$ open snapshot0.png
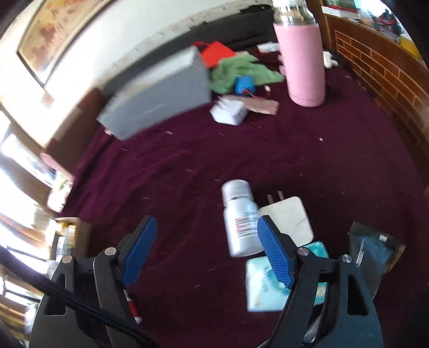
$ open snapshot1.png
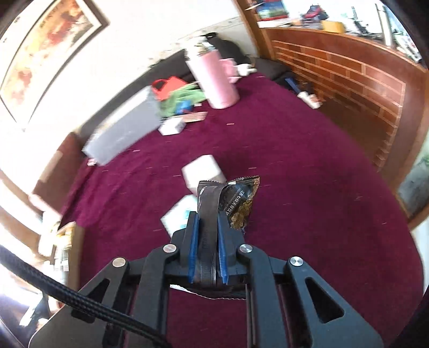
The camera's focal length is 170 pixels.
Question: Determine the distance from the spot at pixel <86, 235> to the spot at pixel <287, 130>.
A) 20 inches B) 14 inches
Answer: A

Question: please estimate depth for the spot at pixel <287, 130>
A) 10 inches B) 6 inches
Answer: A

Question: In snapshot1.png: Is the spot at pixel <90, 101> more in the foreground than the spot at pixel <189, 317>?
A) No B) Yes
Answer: A

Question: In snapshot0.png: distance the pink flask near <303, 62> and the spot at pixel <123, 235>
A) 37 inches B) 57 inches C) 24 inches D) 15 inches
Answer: D

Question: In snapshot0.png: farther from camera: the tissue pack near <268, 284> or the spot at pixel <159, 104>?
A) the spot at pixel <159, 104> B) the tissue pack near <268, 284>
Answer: A

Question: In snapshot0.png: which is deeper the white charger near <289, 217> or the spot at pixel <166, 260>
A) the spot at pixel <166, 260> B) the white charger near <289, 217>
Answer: A

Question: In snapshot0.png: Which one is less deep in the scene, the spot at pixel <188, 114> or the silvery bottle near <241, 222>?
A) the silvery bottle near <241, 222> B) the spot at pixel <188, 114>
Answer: A

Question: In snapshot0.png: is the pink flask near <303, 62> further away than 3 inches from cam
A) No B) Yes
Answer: B

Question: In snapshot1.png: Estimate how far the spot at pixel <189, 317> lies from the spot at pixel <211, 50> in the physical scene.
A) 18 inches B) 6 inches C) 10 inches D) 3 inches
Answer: A

